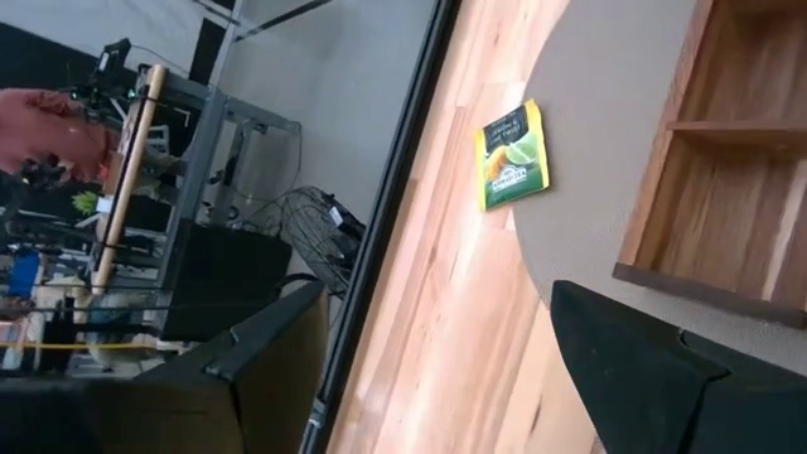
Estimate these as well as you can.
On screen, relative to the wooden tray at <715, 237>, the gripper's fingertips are lower.
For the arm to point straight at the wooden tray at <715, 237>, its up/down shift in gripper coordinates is 0.8 inches down.
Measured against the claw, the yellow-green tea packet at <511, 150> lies right.
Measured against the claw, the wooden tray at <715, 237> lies right.
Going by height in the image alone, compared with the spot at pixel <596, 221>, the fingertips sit lower.
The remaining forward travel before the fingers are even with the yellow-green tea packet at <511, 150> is 9.0 inches.
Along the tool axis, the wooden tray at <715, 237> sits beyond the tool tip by 4.1 inches.
